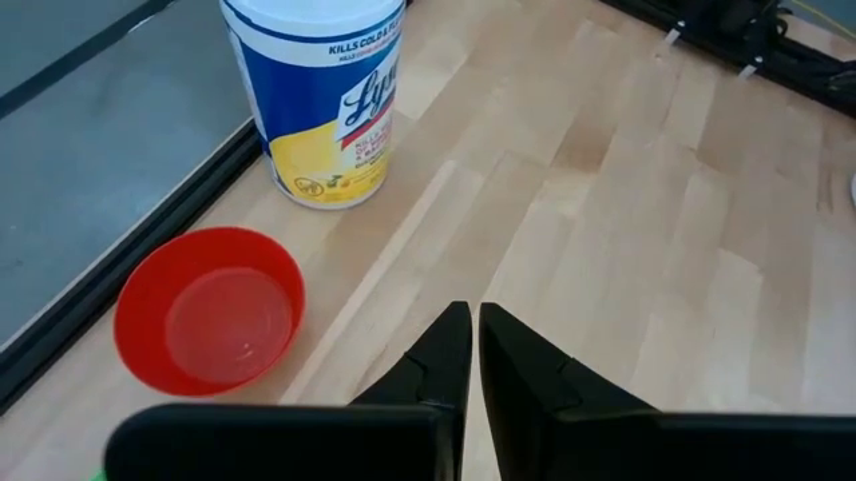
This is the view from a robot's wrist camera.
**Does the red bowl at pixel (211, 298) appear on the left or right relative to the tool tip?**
left

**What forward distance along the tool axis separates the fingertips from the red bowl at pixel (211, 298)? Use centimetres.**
20.2

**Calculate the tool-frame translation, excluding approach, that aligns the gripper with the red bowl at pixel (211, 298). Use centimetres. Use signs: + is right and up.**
-18.1, -9.7

